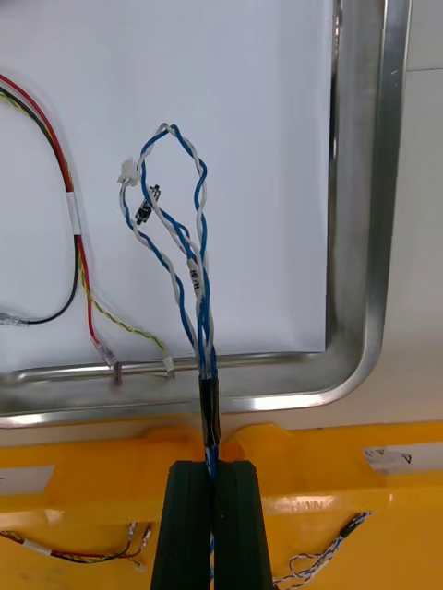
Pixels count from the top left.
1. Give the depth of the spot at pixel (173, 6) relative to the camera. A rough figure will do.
The spot at pixel (173, 6) lies at roughly 17 centimeters from the camera.
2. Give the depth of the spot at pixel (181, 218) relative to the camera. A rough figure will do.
The spot at pixel (181, 218) lies at roughly 20 centimeters from the camera.
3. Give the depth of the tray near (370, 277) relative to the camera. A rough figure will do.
The tray near (370, 277) lies at roughly 18 centimeters from the camera.
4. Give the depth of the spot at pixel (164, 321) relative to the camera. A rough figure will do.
The spot at pixel (164, 321) lies at roughly 22 centimeters from the camera.
